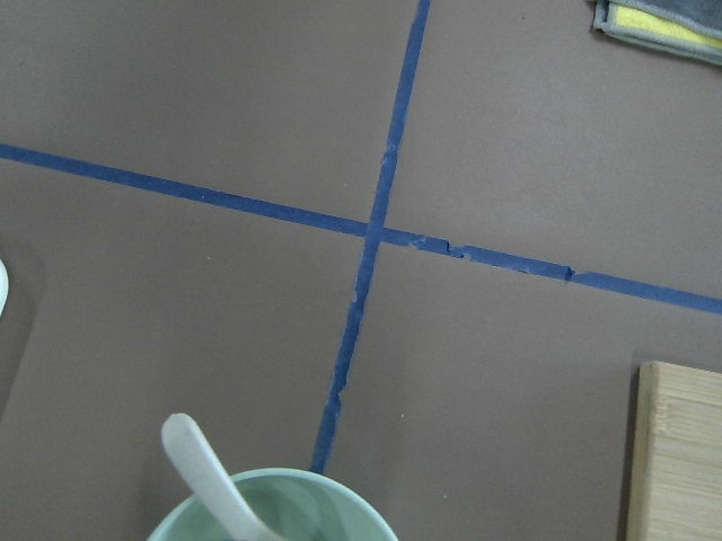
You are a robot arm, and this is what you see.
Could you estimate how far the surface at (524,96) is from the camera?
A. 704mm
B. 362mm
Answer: B
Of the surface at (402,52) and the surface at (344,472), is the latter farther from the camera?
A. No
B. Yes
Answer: A
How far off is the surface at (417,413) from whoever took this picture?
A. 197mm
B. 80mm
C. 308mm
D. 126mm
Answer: C
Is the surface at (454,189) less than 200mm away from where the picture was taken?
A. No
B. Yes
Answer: A
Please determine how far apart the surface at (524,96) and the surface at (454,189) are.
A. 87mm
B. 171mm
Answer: A
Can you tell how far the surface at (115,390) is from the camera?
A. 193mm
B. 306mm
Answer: B
